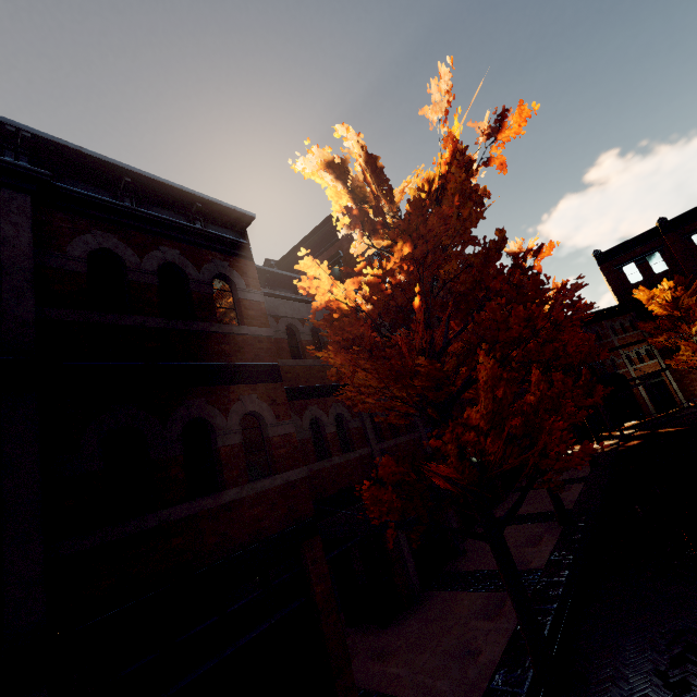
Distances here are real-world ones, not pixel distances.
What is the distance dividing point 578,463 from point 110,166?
344 inches

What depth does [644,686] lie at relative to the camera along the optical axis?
203 inches

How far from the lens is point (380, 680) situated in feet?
22.3

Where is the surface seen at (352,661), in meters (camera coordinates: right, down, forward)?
(0.08, 6.89, 7.66)

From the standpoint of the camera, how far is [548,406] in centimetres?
1237

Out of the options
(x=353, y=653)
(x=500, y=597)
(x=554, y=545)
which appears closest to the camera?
(x=353, y=653)

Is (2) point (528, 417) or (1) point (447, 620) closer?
(2) point (528, 417)

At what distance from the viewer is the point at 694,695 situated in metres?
4.80

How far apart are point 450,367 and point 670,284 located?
29567mm

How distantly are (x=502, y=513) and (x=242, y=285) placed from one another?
47.4 feet

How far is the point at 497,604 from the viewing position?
8.16 meters

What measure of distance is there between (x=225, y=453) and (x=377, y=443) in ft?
19.7

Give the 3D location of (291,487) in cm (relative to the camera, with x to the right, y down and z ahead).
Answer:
(-100, 244, 612)

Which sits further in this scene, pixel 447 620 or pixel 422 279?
pixel 447 620

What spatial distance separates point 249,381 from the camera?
6.37 m

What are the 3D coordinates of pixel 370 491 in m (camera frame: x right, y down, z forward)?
(0.39, 2.53, 6.16)

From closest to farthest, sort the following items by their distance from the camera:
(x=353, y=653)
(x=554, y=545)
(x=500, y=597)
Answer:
(x=353, y=653)
(x=500, y=597)
(x=554, y=545)

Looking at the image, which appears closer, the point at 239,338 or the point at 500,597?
the point at 239,338

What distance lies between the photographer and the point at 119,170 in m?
5.76

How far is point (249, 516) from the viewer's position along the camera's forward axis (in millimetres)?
5383

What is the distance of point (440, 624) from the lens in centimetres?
805

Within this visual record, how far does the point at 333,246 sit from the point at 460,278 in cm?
1149

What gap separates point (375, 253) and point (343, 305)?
38.8 ft
